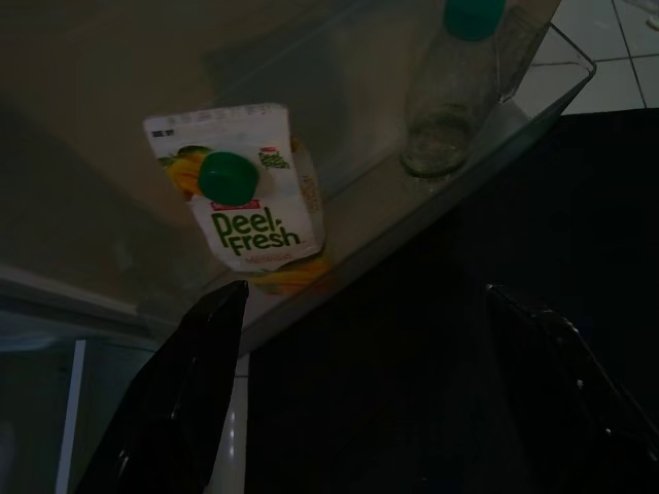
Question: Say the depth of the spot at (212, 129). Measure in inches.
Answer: About 5.6 in from the camera.

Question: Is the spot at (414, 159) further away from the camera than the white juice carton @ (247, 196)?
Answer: Yes

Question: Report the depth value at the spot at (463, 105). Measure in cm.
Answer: 21.9 cm.

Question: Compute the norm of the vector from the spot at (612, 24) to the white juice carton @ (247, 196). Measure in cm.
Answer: Close to 63.6 cm.

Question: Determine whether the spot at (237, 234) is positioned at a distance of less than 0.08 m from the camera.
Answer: No

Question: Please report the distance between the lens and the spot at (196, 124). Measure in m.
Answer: The depth is 0.140 m.

